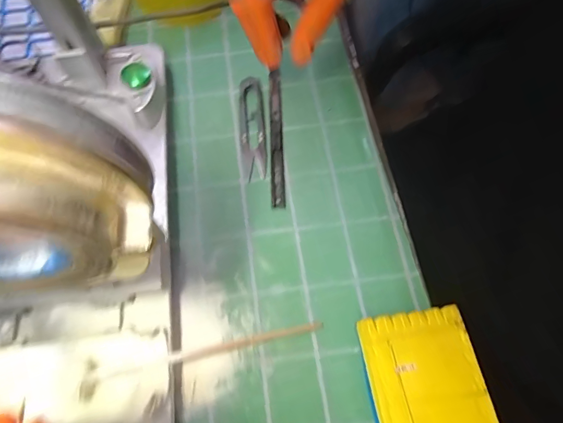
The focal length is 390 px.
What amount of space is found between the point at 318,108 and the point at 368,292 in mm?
170

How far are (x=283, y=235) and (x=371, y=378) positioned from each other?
0.121 metres

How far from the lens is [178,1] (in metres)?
0.381

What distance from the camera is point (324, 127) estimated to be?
0.350 meters

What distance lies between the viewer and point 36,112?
12.2cm

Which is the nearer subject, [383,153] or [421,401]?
[421,401]

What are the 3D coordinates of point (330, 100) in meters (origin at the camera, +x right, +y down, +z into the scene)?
(0.044, -0.101, 0.362)

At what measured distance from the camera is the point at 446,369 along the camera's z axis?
24.3cm

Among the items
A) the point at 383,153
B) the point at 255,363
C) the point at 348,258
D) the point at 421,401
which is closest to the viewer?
the point at 421,401

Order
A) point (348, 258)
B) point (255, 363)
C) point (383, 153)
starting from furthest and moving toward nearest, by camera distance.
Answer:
point (383, 153) > point (348, 258) > point (255, 363)

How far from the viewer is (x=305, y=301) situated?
286 mm

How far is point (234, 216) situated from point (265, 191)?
3.4cm

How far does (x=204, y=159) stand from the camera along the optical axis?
13.18 inches

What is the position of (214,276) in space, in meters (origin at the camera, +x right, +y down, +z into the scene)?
(-0.051, 0.050, 0.292)

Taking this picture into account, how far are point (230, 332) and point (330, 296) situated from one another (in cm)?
7.8

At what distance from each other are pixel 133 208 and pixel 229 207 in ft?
0.507

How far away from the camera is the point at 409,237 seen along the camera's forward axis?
1.011 ft

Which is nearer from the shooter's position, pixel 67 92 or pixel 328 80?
pixel 67 92

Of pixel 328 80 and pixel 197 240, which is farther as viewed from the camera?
pixel 328 80

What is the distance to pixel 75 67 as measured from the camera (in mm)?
330

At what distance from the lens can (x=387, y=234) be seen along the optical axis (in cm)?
30.8

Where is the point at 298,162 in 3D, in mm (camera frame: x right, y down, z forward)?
(14, -41, 332)

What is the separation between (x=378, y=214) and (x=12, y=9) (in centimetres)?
41.2
